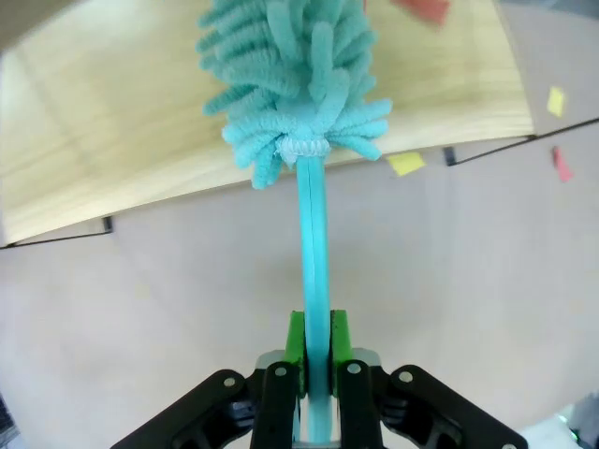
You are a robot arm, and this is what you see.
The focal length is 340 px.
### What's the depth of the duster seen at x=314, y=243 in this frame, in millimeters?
Approximately 120 millimeters.

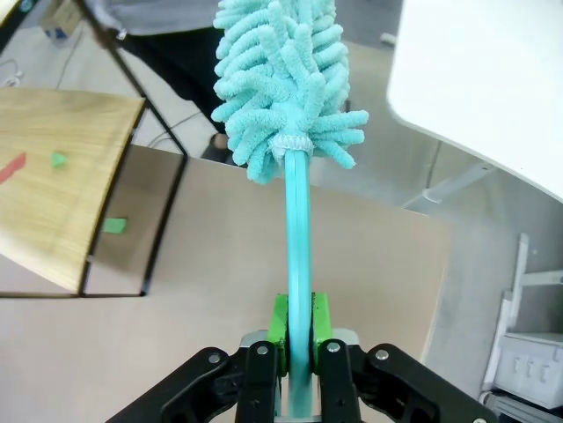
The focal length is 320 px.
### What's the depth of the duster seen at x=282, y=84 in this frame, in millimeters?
Approximately 123 millimeters.

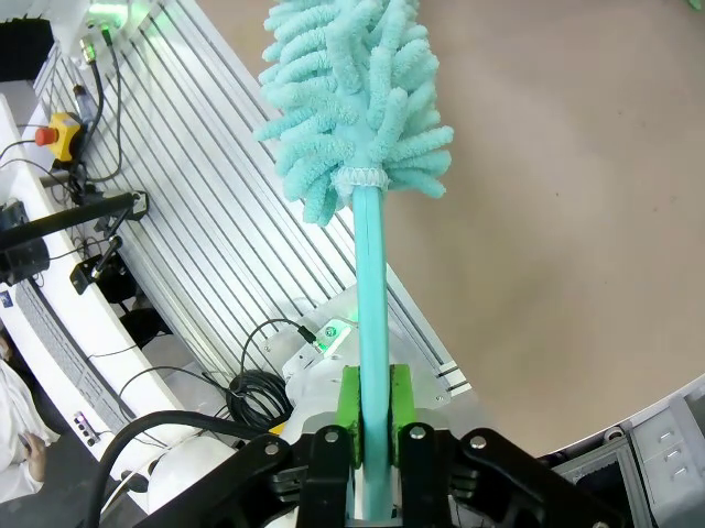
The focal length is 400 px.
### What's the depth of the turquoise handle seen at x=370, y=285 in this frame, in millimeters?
Approximately 122 millimeters.

